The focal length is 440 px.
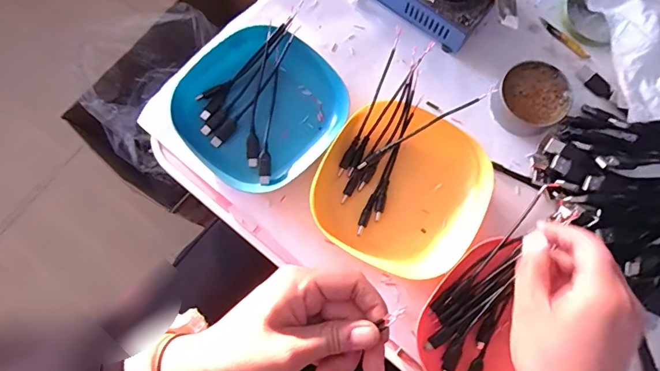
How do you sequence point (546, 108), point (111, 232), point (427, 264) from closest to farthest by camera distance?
point (427, 264) → point (546, 108) → point (111, 232)

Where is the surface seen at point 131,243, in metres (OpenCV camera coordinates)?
(-0.519, 0.153, 1.148)

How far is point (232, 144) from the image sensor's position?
1.335 feet

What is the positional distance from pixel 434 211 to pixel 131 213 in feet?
2.930

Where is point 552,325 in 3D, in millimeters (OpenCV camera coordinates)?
(136, 85, 267)

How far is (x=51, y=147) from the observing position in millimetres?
1137

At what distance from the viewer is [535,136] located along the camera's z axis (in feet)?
1.329

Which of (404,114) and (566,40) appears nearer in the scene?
(404,114)

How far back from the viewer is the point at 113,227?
110.2 cm

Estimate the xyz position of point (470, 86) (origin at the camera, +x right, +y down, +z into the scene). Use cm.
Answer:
(13.7, -9.6, 42.7)

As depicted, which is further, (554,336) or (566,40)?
(566,40)

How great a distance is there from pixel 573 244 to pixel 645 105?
0.632 ft

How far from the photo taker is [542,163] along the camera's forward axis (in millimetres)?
389

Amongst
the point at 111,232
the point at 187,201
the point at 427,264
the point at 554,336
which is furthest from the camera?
the point at 111,232

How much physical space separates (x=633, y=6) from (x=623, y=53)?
2.04 inches

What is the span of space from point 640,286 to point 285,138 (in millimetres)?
324

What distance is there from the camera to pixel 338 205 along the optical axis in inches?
15.41

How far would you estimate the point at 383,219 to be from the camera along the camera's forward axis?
1.287ft

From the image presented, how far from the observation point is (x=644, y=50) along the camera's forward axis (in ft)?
1.306

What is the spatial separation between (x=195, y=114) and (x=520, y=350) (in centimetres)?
32.6

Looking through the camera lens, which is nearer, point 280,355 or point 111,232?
point 280,355

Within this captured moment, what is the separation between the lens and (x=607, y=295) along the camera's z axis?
10.02 inches
